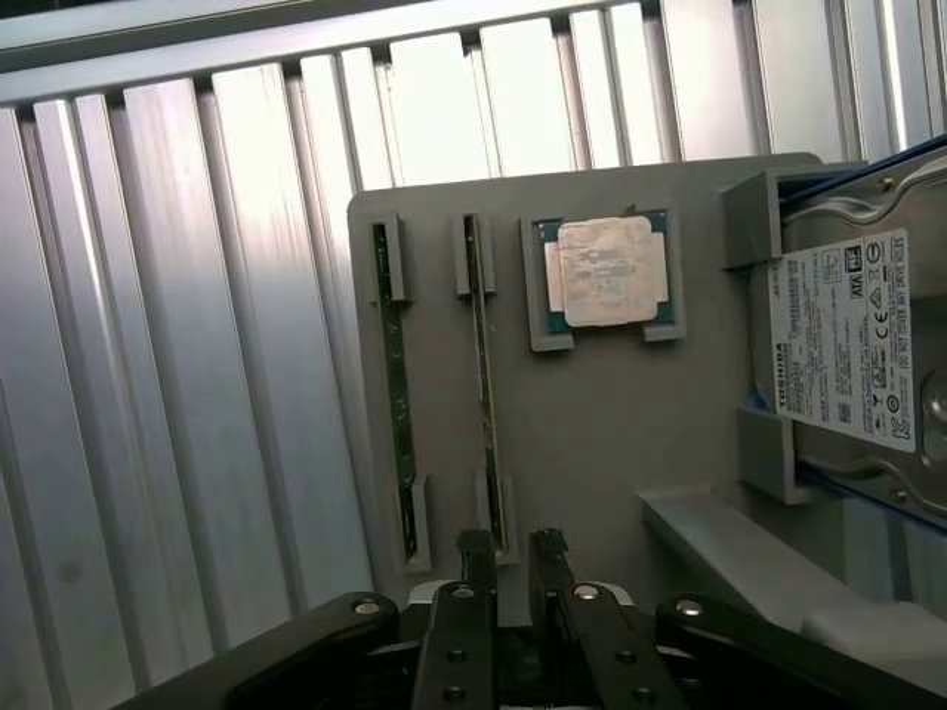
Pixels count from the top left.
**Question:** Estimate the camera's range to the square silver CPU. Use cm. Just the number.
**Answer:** 23.7

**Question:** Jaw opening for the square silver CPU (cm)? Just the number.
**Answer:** 4.2

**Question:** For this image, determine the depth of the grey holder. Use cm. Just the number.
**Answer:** 25.5

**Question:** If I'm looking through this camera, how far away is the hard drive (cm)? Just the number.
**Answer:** 17.8

